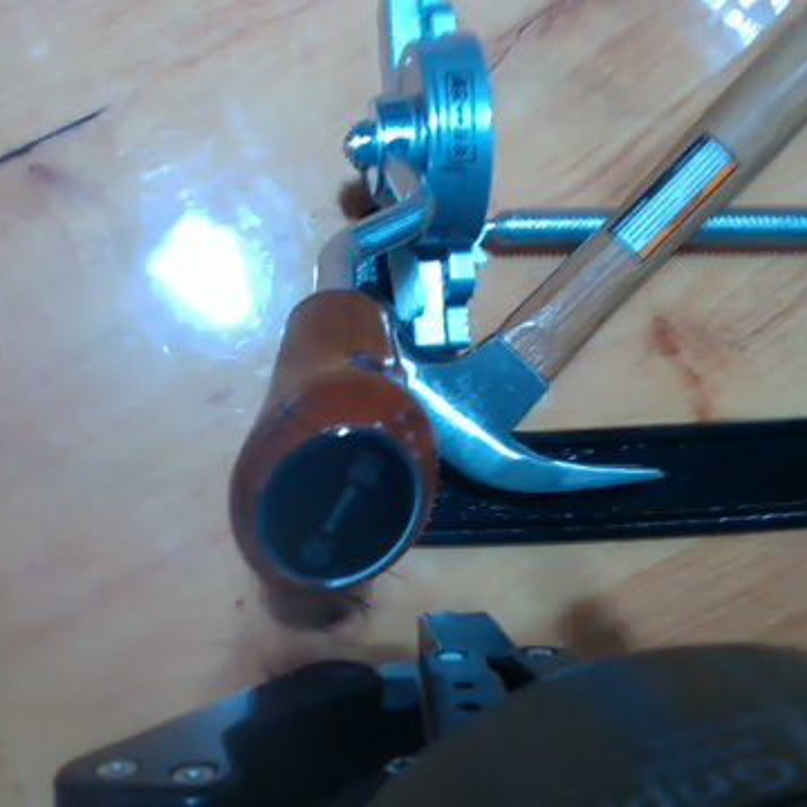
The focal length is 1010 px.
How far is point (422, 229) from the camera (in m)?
0.347
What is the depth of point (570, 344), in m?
0.388
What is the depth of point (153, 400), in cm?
42.8
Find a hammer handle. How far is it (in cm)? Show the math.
Location: (781, 90)
Edges: (683, 140), (736, 191)
Apparent span = √((736 - 683)² + (191 - 140)²) = 74 px
True span ≈ 2.8 cm
Depth = focal length × true span / apparent span = 1010 × 2.8 / 74 = 38.2 cm
